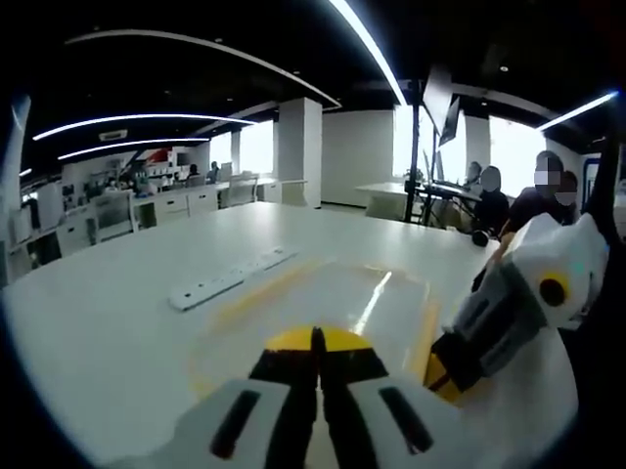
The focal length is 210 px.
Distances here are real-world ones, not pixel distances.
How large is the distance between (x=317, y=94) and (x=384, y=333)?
510.4cm

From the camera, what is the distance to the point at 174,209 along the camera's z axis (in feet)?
5.95

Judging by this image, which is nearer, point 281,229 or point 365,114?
point 281,229

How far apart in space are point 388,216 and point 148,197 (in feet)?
9.84

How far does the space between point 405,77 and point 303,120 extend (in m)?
2.36

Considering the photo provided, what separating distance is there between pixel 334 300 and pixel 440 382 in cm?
20.6

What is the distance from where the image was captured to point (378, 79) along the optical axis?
10.299 ft

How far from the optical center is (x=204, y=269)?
0.36 meters

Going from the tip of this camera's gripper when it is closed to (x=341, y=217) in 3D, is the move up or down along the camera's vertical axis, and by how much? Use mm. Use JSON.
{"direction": "up", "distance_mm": 114}

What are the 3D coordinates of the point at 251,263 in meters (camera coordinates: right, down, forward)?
(-0.130, 0.060, 0.399)

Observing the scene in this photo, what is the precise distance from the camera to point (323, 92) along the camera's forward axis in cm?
384.7

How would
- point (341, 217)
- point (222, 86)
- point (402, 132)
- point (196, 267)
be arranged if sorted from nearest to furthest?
point (196, 267) < point (341, 217) < point (222, 86) < point (402, 132)

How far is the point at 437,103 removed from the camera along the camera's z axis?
69.6cm

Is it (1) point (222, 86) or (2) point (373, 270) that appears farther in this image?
(1) point (222, 86)

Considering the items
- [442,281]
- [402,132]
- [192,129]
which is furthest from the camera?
[192,129]

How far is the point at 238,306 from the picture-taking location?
0.874 ft

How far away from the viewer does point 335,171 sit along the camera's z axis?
536.2 centimetres

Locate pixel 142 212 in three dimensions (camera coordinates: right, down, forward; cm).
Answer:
(-199.2, -23.9, 172.0)

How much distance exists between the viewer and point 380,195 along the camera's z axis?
7.209 feet

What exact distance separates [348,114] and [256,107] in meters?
2.53

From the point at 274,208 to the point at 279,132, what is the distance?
4.20 meters

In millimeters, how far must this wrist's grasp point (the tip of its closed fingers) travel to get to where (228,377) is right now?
126

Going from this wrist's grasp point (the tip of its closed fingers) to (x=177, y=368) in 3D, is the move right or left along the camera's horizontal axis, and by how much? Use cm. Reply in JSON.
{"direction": "left", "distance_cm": 14.3}

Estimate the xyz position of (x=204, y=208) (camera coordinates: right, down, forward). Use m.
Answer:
(-1.309, -0.291, 2.157)

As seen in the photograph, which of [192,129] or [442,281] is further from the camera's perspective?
[192,129]

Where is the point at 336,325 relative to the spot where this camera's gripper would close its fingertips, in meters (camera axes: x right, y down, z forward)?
(0.028, 0.066, 0.115)

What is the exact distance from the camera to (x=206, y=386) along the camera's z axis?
0.13 meters
